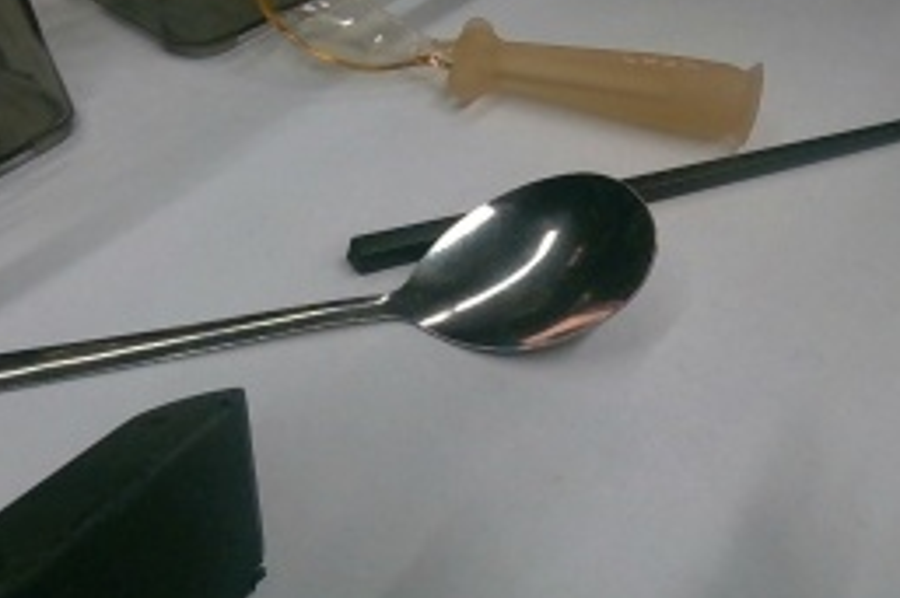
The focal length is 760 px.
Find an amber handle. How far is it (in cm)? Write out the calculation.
Location: (688, 96)
Opposite edges: (454, 58), (754, 110)
Size in the image = sqrt((754 - 454)^2 + (110 - 58)^2) = 304 px
Physical size ≈ 7.8 cm
Depth = focal length * physical size / size in the image = 760 * 7.8 / 304 = 19.5 cm
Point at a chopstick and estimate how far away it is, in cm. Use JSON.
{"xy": [383, 250], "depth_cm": 16.0}
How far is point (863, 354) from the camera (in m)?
0.167
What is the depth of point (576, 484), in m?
0.138
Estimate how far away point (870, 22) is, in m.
0.257
